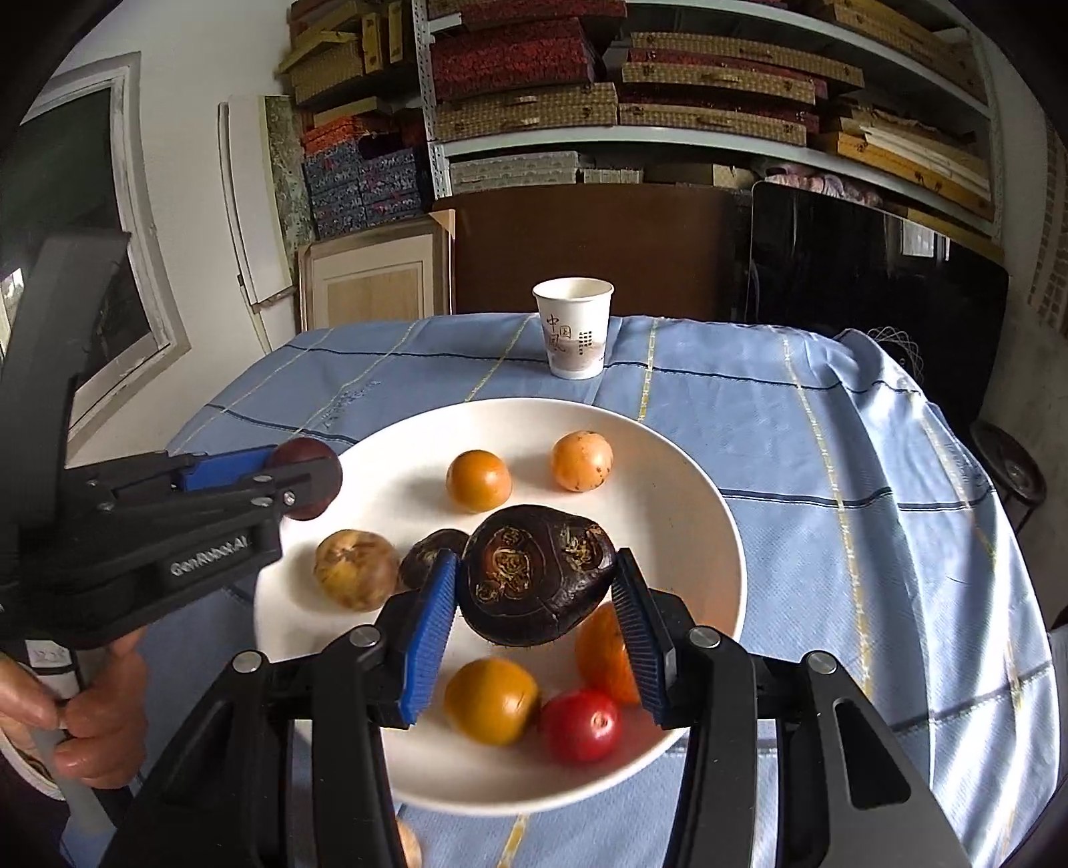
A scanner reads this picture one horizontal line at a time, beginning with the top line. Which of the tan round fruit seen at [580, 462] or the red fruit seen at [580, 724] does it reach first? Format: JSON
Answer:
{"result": "the tan round fruit"}
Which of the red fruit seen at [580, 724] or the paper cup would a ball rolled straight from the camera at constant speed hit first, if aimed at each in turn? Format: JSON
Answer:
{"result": "the red fruit"}
